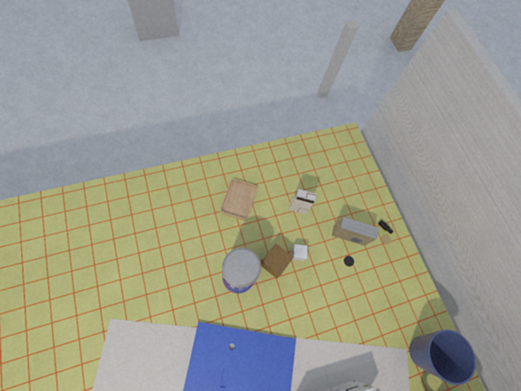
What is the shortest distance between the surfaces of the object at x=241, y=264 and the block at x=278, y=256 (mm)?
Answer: 16 millimetres
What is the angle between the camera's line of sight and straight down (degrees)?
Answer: 23°
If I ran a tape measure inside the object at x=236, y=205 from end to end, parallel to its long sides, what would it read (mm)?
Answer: 80 millimetres
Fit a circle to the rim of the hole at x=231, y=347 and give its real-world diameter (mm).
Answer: 11 millimetres
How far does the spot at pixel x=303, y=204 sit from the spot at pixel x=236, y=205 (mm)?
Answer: 146 millimetres
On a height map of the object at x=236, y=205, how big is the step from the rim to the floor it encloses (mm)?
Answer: 8 millimetres
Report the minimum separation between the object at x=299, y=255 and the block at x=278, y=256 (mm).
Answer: 6 millimetres
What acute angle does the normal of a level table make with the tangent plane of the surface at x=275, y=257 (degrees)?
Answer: 90°
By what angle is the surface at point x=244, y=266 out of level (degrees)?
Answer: 0°
